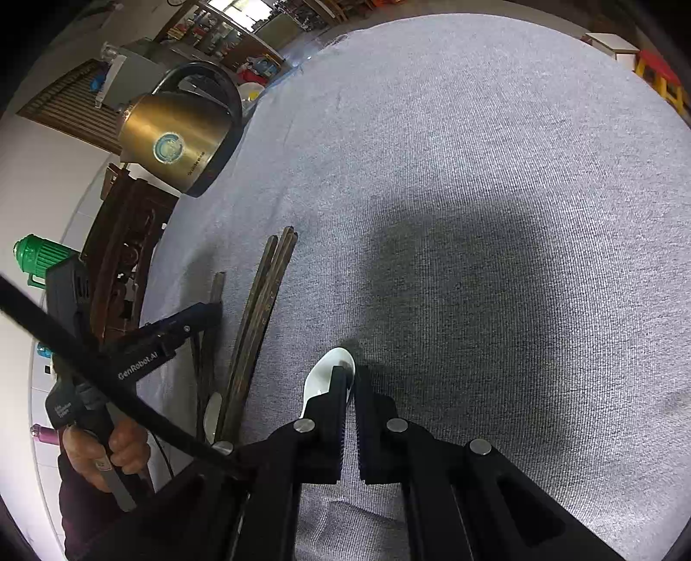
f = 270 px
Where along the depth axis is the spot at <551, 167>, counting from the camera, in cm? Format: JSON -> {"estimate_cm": 7.5}
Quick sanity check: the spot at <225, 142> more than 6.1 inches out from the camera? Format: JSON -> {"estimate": true}
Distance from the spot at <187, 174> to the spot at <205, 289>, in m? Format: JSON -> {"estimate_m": 0.243}
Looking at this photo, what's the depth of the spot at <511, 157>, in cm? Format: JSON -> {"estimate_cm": 8.7}
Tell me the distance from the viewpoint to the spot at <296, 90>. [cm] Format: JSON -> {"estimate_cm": 23.2}
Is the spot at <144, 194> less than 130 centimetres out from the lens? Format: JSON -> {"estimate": true}
